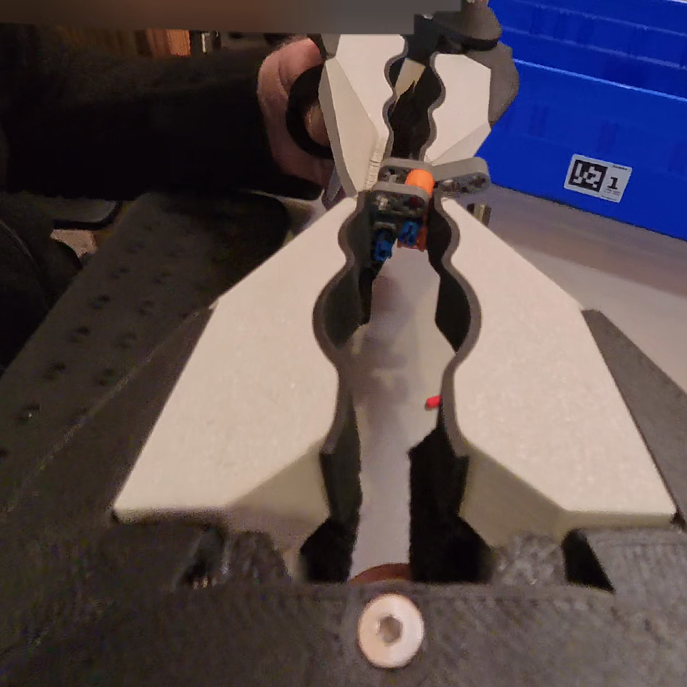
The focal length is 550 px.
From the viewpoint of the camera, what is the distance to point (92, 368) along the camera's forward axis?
0.273 metres

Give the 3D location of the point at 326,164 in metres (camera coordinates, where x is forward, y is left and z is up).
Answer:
(0.263, 0.007, 0.093)

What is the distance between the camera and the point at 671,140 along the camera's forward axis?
30.4 centimetres

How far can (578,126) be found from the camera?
1.073 ft

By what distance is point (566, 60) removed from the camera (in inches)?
18.33

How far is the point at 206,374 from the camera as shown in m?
0.085

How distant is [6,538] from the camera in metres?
0.069

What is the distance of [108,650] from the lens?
0.183 feet

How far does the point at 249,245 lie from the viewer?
33.2 centimetres

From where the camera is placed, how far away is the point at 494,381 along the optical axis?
0.080 metres
